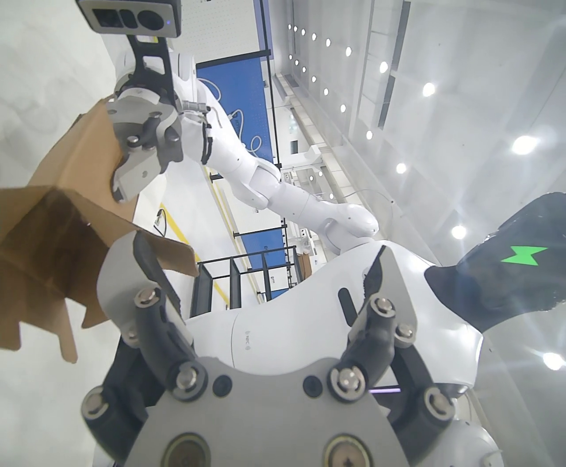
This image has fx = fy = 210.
Point x=72, y=139 is less than 0.08 m from camera, true? Reply YES or NO. NO
Can you tell how far point x=343, y=36 is from the camera? 4.3 m
is point x=51, y=179 closer than 0.2 m to the camera
Reply YES or NO. YES
Need the closer of point x=436, y=254 and point x=287, y=82 to the camera. point x=436, y=254
depth from camera for point x=498, y=151 2.5 m
Does point x=191, y=245 sit beyond the 3.2 m mark from the camera? Reply YES or NO. NO
